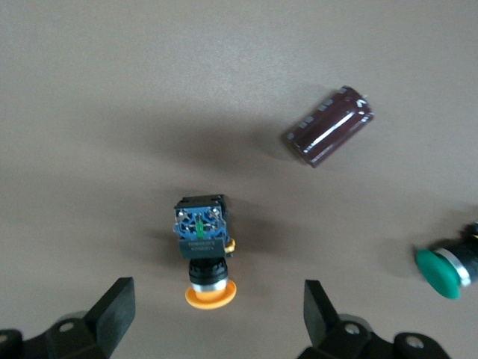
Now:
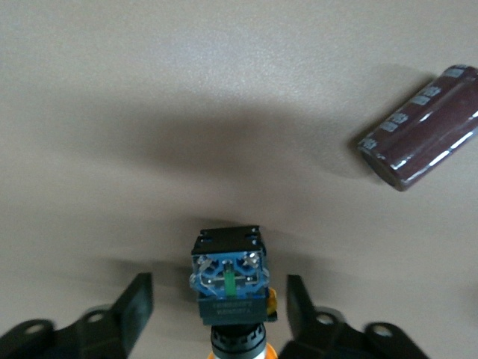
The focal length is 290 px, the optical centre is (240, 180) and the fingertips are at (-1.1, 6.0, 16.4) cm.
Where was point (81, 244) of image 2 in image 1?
[98, 207]
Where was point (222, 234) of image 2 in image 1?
[196, 198]
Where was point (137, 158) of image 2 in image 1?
[138, 146]
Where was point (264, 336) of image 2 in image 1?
[225, 270]
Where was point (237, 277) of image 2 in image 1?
[204, 225]
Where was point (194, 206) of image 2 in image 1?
[178, 179]
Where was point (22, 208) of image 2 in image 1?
[58, 181]
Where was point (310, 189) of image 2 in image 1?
[257, 168]
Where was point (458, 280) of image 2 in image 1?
[364, 231]
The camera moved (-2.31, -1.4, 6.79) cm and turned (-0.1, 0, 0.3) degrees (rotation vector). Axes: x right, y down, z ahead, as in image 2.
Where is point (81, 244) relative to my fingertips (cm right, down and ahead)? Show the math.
Same point in image 1: (98, 207)
Lens distortion: small
Without the rotation = (98, 207) rotated by (0.1, 0, -0.3) degrees = (98, 207)
Parallax in y = 207 - 244 = -37 px
Pixels from centre = 207 - 180 = 27 px
Depth = (focal length × move down - pixels from centre × move ahead) / parallax = (290 × (-1.4) - 27 × 6.79) / (-37) = (-406 - 183.33) / (-37) = -589.33 / (-37) = 15.9 cm
Right of the camera ≈ -8.9 cm
Down from the camera ≈ 3.6 cm
Offset = (right, down, depth) - fingertips = (-8.9, 3.6, 15.9) - (-1.1, 6.0, 16.4) = (-7.8, -2.4, -0.5) cm
If I closed now, would that point be between the fingertips? no
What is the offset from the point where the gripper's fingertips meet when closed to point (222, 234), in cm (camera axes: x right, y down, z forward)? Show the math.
Same point in image 1: (196, 198)
Lens distortion: small
Without the rotation = (196, 198) rotated by (0.1, 0, -0.3) degrees = (196, 198)
Parallax in y = 198 - 234 = -36 px
Pixels from centre = 198 - 180 = 18 px
Depth = (focal length × move down - pixels from centre × move ahead) / parallax = (290 × (-1.4) - 18 × 6.79) / (-36) = (-406 - 122.22) / (-36) = -528.22 / (-36) = 14.7 cm
Right of the camera = (x - centre x) × depth / focal length = (222 - 240) × 14.7 / 290 = -0.9 cm
Down from the camera = (y - centre y) × depth / focal length = (234 - 180) × 14.7 / 290 = 2.7 cm
Offset = (right, down, depth) - fingertips = (-0.9, 2.7, 14.7) - (-1.1, 6.0, 16.4) = (0.2, -3.3, -1.7) cm
If I closed now, would that point be between the fingertips? no
